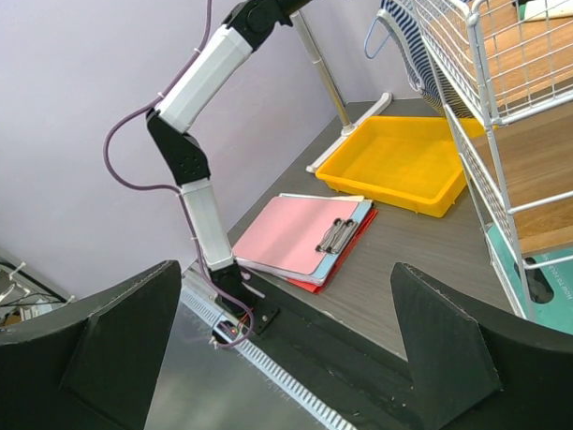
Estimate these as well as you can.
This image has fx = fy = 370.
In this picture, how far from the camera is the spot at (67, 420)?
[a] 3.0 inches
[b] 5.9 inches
a
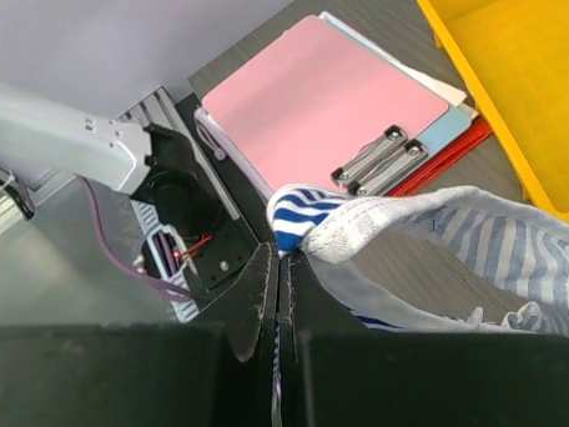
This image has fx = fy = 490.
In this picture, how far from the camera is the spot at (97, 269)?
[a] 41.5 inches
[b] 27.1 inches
b
